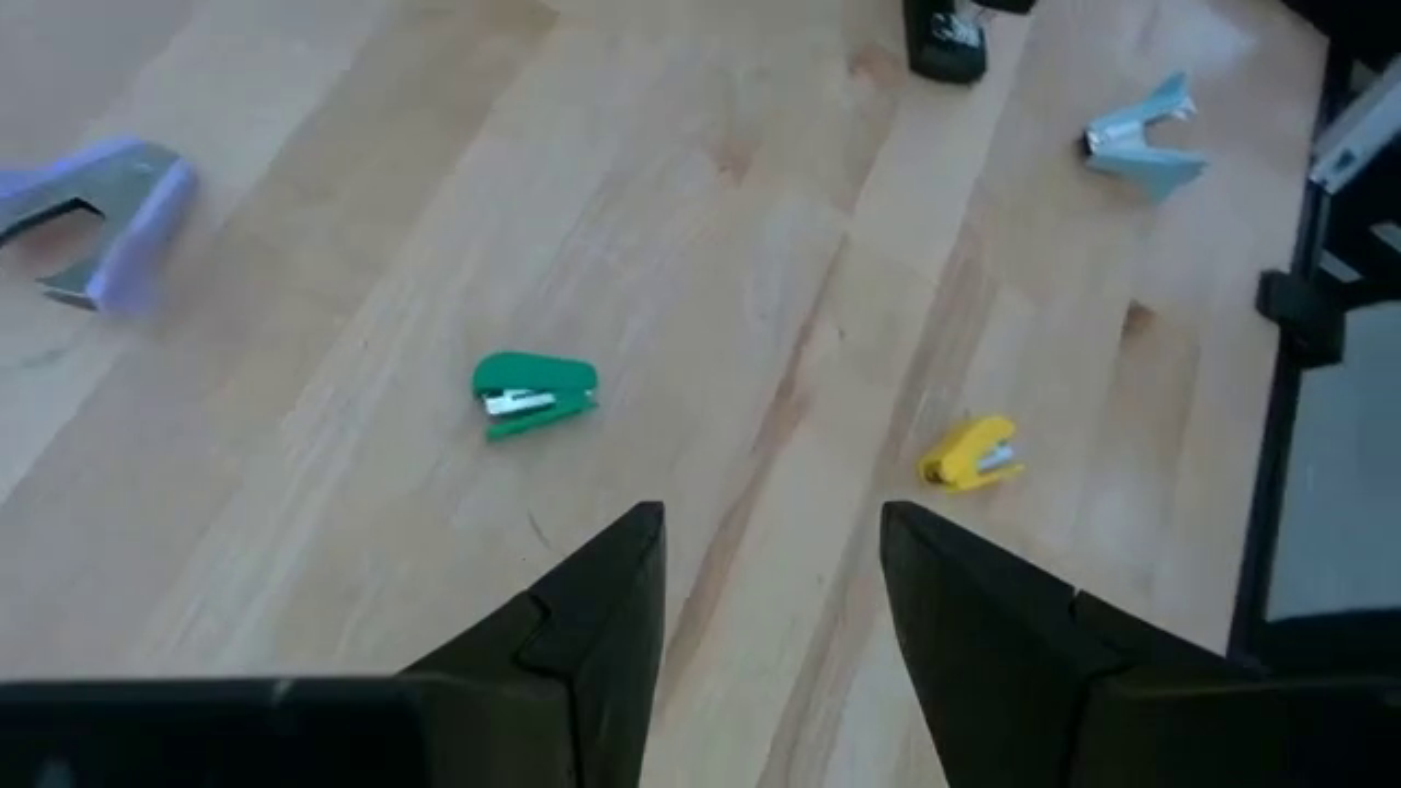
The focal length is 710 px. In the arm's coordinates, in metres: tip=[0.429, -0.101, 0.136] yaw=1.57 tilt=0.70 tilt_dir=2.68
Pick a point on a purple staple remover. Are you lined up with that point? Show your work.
Purple staple remover: at (123, 178)
Spot straight below the gripper: (594, 562)
Offset right in the image ≈ -0.144 m
Offset up in the image ≈ 0.106 m
Image right, in the arm's axes = (cos(yaw), sin(yaw)) = (cos(1.57), sin(1.57)) = (0.001, 1.000)
Image up, in the arm's axes = (-sin(yaw), cos(yaw)) = (-1.000, 0.001)
Move = offset right × image right + offset up × image up = -0.144 × (0.001, 1.000) + 0.106 × (-1.000, 0.001) = (-0.106, -0.144) m
Target = tip + move = (0.429, -0.101) + (-0.106, -0.144) = (0.323, -0.245) m
Distance to move = √((-0.106)² + (-0.144)²) = 0.179 m
Lined up (within 0.02 m)? 0.179 ≥ 0.02, so no
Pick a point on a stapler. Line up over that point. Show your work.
Stapler: at (533, 390)
Spot straight below the gripper: (594, 562)
Offset right in the image ≈ -0.025 m
Offset up in the image ≈ 0.052 m
Image right, in the arm's axes = (cos(yaw), sin(yaw)) = (cos(1.57), sin(1.57)) = (0.001, 1.000)
Image up, in the arm's axes = (-sin(yaw), cos(yaw)) = (-1.000, 0.001)
Move = offset right × image right + offset up × image up = -0.025 × (0.001, 1.000) + 0.052 × (-1.000, 0.001) = (-0.052, -0.025) m
Target = tip + move = (0.429, -0.101) + (-0.052, -0.025) = (0.377, -0.126) m
Distance to move = √((-0.052)² + (-0.025)²) = 0.058 m
Lined up already (within 0.02 m)? 0.058 ≥ 0.02, so no
